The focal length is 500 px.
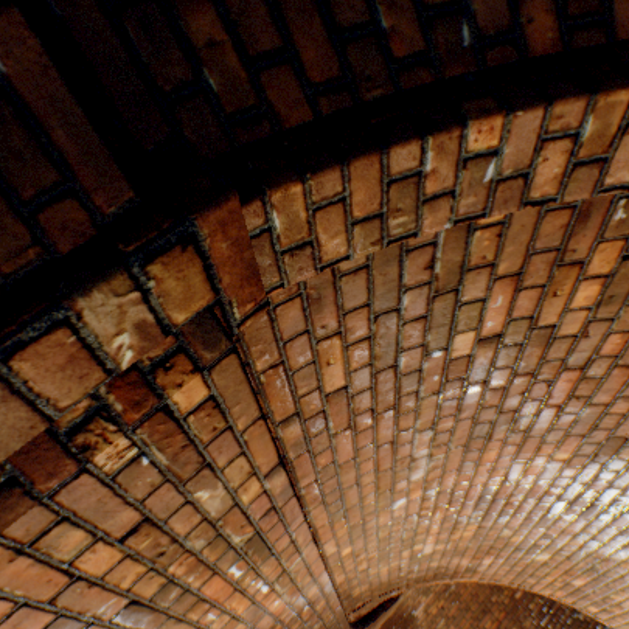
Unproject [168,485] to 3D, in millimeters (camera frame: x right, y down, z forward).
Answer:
(-345, 399, 1152)

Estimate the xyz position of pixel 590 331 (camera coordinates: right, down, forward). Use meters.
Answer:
(0.95, 0.06, 1.78)

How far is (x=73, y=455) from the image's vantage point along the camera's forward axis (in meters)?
0.89

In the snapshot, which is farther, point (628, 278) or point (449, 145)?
point (628, 278)

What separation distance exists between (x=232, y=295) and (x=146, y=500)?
52 centimetres

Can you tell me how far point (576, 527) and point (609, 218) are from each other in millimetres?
2908

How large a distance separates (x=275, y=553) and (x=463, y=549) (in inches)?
110

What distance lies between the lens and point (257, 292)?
1.07m

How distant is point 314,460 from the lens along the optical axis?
1.98m

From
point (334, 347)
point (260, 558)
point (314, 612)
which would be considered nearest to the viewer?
point (334, 347)

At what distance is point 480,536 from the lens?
154 inches

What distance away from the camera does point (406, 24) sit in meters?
1.02

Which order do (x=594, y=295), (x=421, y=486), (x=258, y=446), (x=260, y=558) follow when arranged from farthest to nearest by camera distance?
1. (x=421, y=486)
2. (x=260, y=558)
3. (x=594, y=295)
4. (x=258, y=446)

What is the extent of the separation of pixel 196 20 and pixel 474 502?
3.16m

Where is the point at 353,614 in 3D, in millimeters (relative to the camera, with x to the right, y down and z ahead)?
(386, 3101, 5225)

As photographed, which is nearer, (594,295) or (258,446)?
(258,446)

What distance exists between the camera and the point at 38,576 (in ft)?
3.25

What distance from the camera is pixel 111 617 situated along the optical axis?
4.29 ft

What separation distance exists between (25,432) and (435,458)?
6.84 feet

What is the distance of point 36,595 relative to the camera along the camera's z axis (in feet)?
3.35

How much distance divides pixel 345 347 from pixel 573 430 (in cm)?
152

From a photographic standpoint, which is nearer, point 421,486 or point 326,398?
point 326,398

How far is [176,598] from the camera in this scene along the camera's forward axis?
155cm
